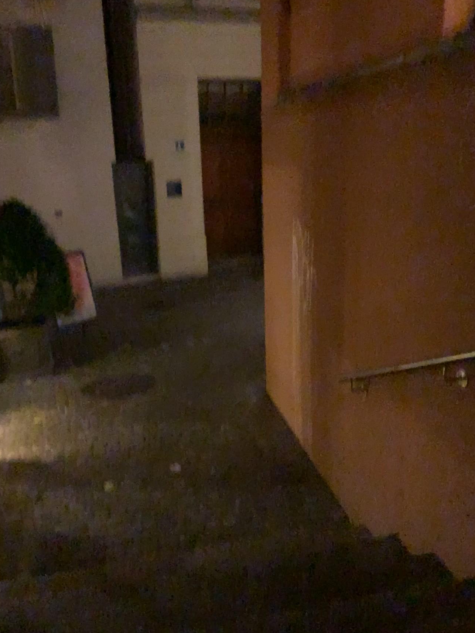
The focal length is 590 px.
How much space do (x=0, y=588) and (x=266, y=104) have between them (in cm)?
350

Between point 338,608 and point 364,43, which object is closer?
point 338,608

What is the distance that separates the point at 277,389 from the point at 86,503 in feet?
5.66

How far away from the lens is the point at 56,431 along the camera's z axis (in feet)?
15.7

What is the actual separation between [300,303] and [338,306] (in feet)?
2.05

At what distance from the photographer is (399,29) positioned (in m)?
2.58

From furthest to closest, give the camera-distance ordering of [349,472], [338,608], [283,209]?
1. [283,209]
2. [349,472]
3. [338,608]

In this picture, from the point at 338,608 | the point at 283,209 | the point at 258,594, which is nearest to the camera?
the point at 338,608

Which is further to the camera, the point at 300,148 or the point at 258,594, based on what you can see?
the point at 300,148

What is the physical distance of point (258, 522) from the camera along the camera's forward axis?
3473mm

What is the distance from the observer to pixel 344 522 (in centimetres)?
335

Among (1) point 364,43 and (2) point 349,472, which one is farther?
(2) point 349,472

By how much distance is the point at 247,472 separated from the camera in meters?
4.13

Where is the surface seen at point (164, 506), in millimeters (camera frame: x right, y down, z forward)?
(-459, 1187, 3739)

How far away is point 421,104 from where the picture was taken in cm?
229

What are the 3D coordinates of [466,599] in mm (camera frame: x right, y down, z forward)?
(744, 922, 1969)

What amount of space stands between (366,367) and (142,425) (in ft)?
8.05

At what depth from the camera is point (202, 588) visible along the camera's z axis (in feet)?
8.43

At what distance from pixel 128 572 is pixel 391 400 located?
1.47 meters

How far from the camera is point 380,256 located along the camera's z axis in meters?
2.75

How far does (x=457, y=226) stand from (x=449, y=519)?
44.4 inches

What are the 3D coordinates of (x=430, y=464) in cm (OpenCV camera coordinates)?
(79, 61, 246)

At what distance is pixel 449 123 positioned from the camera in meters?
2.12
